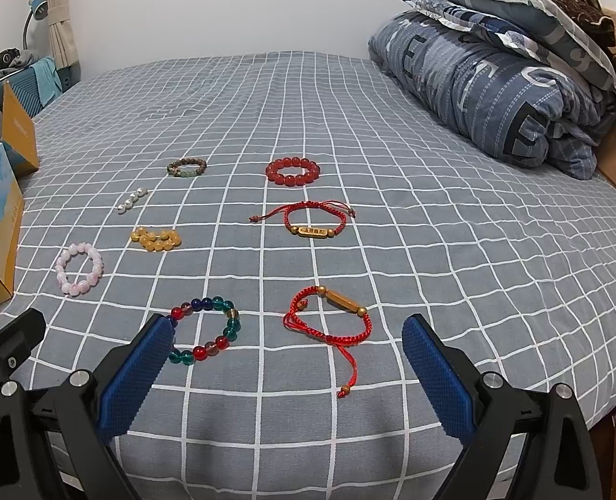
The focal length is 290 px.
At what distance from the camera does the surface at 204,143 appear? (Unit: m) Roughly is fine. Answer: About 0.48 m.
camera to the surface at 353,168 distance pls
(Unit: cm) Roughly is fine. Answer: About 42 cm.
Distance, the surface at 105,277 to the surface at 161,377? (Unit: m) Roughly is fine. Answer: About 0.13 m.
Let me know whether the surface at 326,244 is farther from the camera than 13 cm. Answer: Yes.
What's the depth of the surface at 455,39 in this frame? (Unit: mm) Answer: About 564 mm.
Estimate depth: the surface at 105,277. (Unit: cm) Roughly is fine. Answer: About 24 cm.
